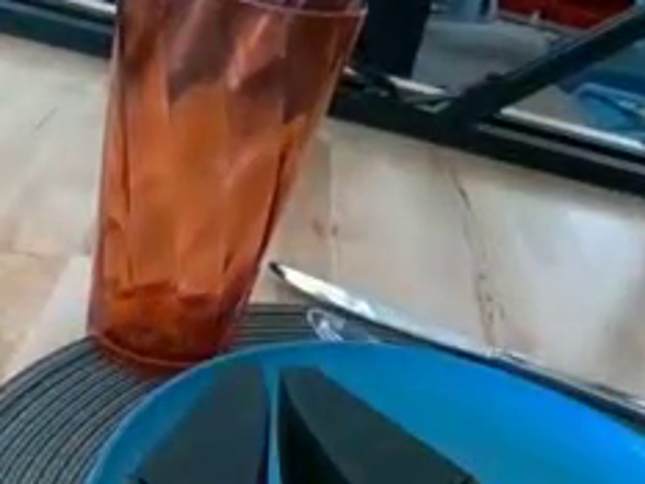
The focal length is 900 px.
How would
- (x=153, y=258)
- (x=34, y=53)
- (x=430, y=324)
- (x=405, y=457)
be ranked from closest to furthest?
(x=405, y=457) < (x=153, y=258) < (x=430, y=324) < (x=34, y=53)

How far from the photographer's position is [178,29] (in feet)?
1.00

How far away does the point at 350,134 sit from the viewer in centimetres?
72.7

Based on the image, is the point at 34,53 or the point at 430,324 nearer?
the point at 430,324

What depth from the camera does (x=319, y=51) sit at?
1.047 feet

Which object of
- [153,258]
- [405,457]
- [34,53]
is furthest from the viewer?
[34,53]

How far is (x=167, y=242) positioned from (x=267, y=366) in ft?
0.23

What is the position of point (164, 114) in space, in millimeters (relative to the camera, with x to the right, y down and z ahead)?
(-57, -46, 319)

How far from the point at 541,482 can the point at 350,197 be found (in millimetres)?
271

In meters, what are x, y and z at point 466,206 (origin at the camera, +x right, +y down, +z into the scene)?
(0.098, -0.025, 0.649)

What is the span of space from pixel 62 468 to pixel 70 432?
0.02 meters

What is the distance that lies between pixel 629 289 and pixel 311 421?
54.9cm

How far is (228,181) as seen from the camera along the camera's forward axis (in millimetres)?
332

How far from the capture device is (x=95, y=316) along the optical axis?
0.37 m

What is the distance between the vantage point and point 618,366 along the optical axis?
1.633 ft

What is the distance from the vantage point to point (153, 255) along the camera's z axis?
344mm

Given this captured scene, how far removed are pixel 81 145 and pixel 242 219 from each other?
0.25m

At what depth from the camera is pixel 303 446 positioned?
85 mm

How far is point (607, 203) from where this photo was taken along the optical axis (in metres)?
0.74

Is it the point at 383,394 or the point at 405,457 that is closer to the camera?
the point at 405,457

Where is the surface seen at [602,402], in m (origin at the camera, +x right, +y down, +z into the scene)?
(0.131, 0.077, 0.448)

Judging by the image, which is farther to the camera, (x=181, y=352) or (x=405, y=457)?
(x=181, y=352)
